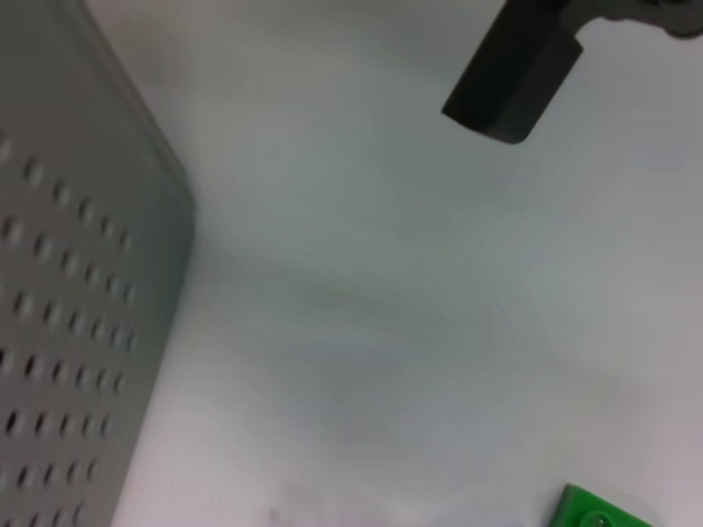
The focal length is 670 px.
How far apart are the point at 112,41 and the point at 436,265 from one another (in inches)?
5.08

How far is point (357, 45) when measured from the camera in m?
0.219

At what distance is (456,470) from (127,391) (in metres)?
0.091

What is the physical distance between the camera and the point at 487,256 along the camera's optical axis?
0.659ft

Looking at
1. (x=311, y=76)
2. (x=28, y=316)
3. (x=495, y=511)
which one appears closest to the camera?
(x=28, y=316)

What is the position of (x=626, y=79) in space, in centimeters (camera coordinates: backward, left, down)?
(-21.1, -8.8, -5.9)

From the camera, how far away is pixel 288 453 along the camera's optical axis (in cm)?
19.0

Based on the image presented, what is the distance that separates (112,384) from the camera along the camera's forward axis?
0.158 m

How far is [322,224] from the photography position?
0.205 metres

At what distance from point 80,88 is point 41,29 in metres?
0.016

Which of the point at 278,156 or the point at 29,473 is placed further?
the point at 278,156

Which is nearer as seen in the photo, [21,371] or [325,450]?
[21,371]

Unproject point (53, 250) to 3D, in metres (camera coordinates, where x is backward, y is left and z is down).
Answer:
(-0.121, 0.052, -0.003)

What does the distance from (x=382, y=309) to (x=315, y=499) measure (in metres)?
0.057

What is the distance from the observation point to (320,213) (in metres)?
0.206

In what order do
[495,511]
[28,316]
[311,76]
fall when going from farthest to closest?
[311,76]
[495,511]
[28,316]

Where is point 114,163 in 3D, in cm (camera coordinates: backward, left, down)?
(-13.7, 4.7, -2.1)

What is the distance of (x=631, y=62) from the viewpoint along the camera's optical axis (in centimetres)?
21.3

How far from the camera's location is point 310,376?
0.640 feet

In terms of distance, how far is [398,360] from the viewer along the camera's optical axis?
7.68 inches

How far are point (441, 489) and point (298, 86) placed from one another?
0.130 metres

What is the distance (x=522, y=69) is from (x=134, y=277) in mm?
98

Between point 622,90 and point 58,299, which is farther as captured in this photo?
point 622,90
